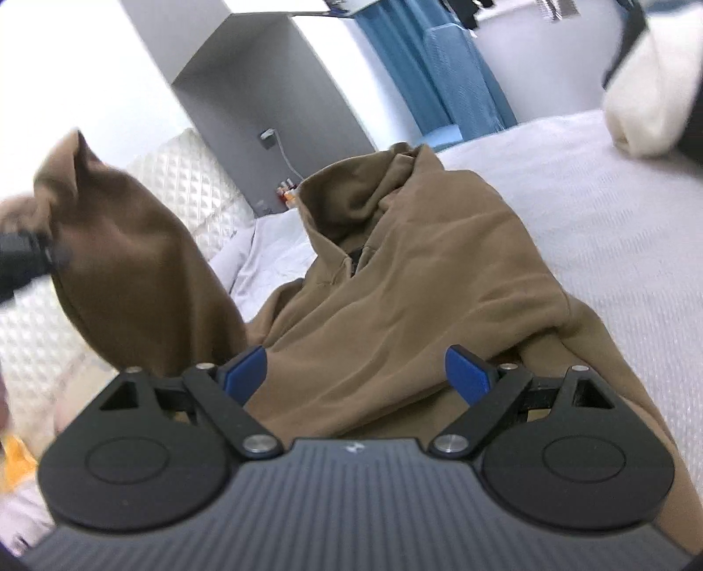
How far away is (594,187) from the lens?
321 millimetres

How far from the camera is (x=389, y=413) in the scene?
22.5cm

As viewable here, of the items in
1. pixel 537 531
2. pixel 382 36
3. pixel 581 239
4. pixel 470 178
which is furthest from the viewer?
pixel 382 36

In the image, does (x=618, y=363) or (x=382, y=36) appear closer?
(x=618, y=363)

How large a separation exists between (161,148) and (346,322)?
1.139m

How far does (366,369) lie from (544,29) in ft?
7.749

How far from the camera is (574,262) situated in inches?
10.23

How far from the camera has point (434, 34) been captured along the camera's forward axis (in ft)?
3.845

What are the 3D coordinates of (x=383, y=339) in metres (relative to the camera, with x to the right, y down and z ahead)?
(0.023, 0.058, 0.300)

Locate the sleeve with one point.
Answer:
(131, 263)

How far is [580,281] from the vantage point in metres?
0.241

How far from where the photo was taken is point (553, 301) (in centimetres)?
19.5

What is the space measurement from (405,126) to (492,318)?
1.939 m

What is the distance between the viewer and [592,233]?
0.268 meters

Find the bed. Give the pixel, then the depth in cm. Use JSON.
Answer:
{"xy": [592, 211], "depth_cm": 29.3}

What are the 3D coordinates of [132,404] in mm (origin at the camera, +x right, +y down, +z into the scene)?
(-64, 36, 72)

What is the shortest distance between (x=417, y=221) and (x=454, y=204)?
4.7 cm

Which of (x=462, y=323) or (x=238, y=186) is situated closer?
(x=462, y=323)

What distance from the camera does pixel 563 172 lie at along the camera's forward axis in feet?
1.261
